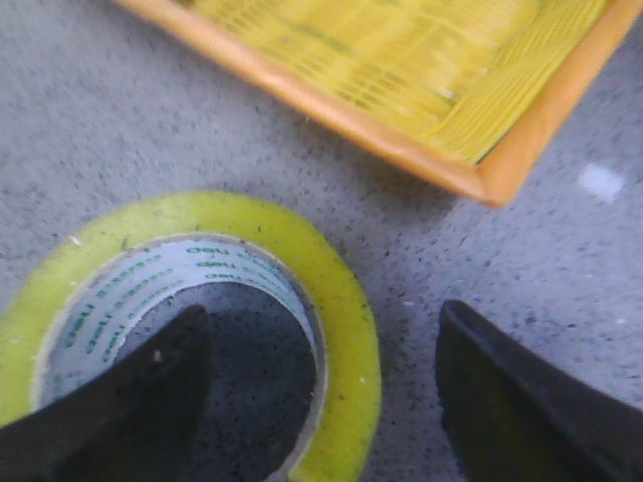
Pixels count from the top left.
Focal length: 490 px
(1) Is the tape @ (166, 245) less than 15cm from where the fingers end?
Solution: yes
